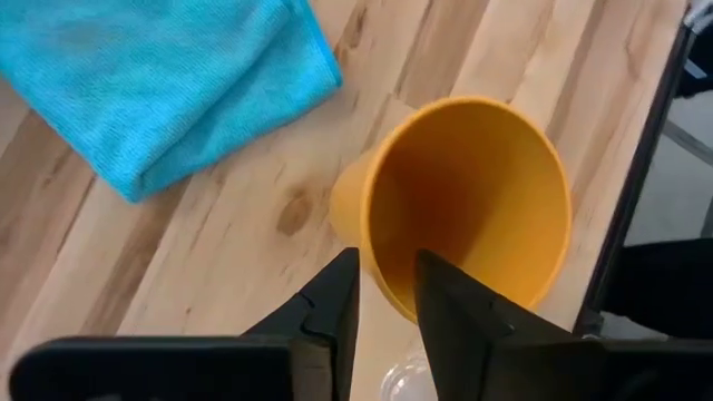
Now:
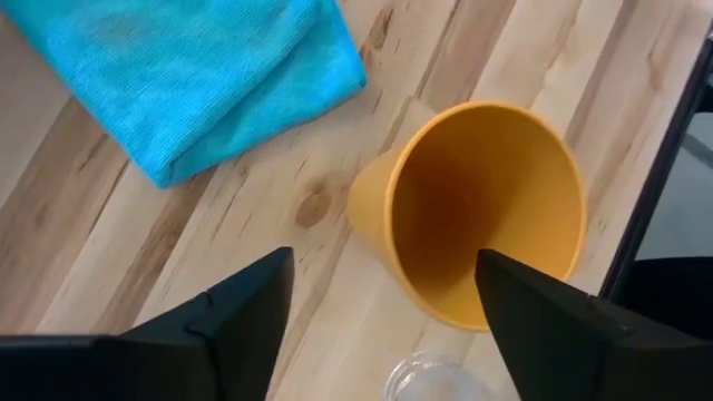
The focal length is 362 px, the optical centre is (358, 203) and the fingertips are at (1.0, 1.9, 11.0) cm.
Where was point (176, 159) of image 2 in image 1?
[145, 172]
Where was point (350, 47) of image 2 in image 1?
[324, 47]
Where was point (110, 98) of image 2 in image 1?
[73, 110]
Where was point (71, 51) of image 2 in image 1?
[29, 62]
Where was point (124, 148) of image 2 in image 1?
[90, 162]
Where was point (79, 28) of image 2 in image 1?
[36, 37]
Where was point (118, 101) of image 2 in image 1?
[81, 113]
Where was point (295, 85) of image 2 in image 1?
[269, 88]
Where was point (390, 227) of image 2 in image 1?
[368, 231]
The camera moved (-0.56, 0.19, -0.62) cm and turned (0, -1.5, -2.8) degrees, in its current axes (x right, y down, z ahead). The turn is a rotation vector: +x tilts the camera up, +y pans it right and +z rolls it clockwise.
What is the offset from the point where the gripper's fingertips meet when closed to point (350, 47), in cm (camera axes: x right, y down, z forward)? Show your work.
Same point in image 1: (324, 47)
Lens distortion: small
Corrected for the turn = (324, 47) rotated by (0, 1.5, 2.8) degrees = (341, 46)
Shift in x = 341 - 350 = -9 px, too small to triangulate
Depth by eye ≈ 23.1 cm
Right of the camera ≈ -0.6 cm
Down from the camera ≈ -10.1 cm
From the fingertips = (right, down, depth) - fingertips = (-0.6, -10.1, 23.1) - (1.0, 1.9, 11.0) = (-1.6, -12.0, 12.1) cm
Would the fingertips close on that exact spot? no
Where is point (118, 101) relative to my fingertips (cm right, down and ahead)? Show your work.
Same point in image 1: (81, 113)
Lens distortion: small
Corrected for the turn = (81, 113) rotated by (0, 1.5, 2.8) degrees = (100, 102)
Shift in x = 100 - 118 = -18 px
Pixels from centre = 100 - 358 = -258 px
Depth = (focal length * move right - pixels from centre * move ahead) / shift = (362 * (-0.56) - (-258) * (-0.62)) / (-18) = (-202.72 - 159.96) / (-18) = -362.68 / (-18) = 20.1 cm
Right of the camera ≈ -13.5 cm
Down from the camera ≈ -5.8 cm
From the fingertips = (right, down, depth) - fingertips = (-13.5, -5.8, 20.1) - (1.0, 1.9, 11.0) = (-14.5, -7.7, 9.1) cm
Would the fingertips close on that exact spot? no
